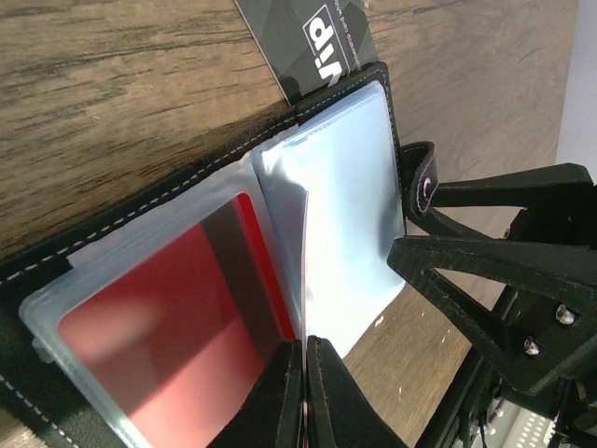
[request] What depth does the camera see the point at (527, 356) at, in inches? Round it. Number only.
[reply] 6
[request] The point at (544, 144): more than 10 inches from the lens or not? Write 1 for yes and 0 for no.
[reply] 1
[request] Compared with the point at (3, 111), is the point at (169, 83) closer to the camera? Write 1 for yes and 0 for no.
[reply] 0
